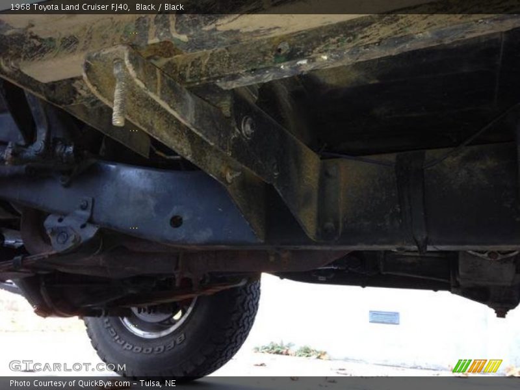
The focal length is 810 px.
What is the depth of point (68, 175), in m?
2.551
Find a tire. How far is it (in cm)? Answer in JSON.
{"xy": [184, 342], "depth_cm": 341.4}
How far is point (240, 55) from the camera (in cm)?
198.6
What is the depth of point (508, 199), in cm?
231.0
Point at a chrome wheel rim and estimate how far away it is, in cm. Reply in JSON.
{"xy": [156, 321], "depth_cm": 357.2}
